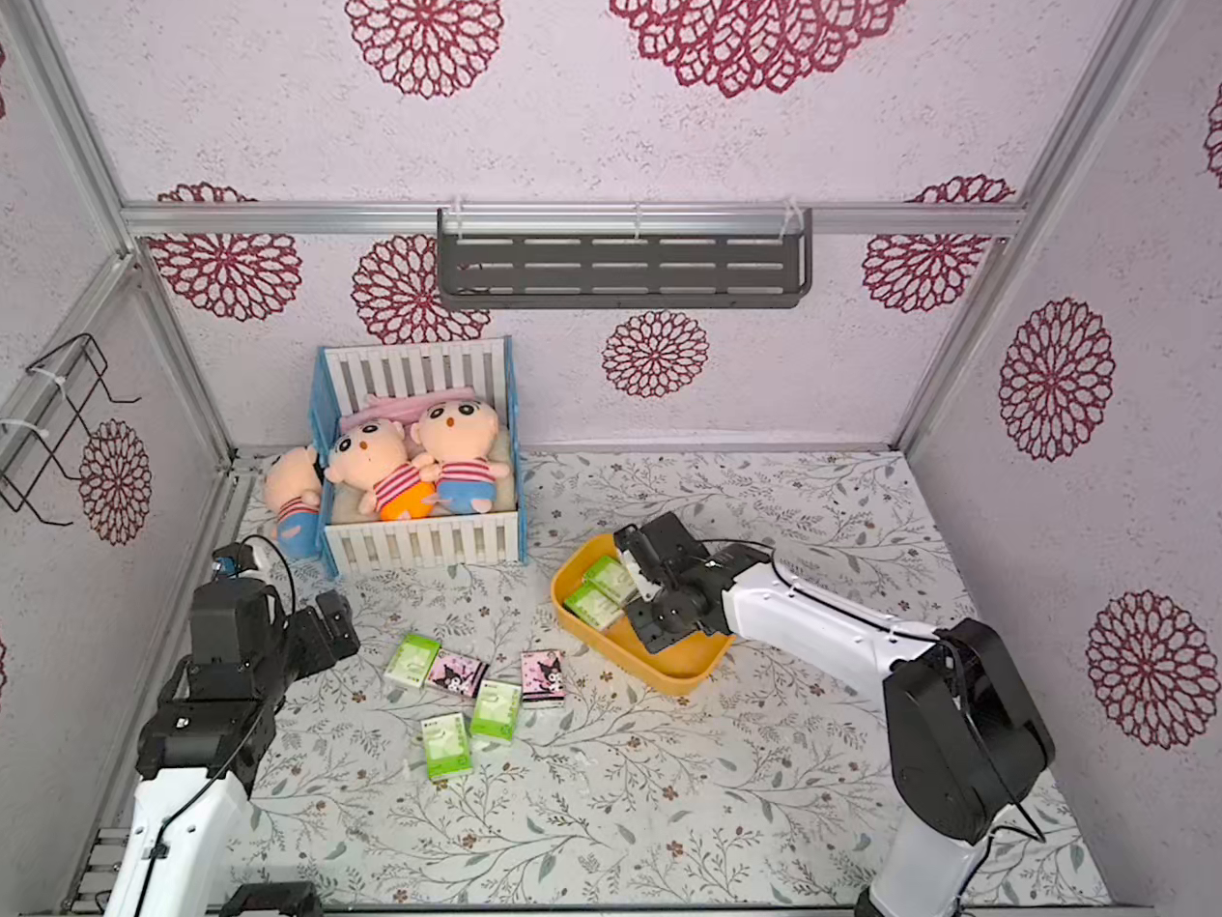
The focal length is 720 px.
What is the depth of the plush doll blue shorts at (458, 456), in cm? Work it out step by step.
Actual span ≈ 16.9 cm
Opposite edges: (448, 399), (469, 512)
Span in the image = √((469 − 448)² + (512 − 399)²) = 115 px
Depth = focal length × actual span / span in the image = 720 × 16.9 / 115 = 105.8 cm
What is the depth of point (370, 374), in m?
1.121
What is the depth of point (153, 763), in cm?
50.9
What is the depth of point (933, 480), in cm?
122.0
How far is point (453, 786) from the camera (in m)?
0.876
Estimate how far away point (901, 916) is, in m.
0.635
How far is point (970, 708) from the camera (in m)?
0.539
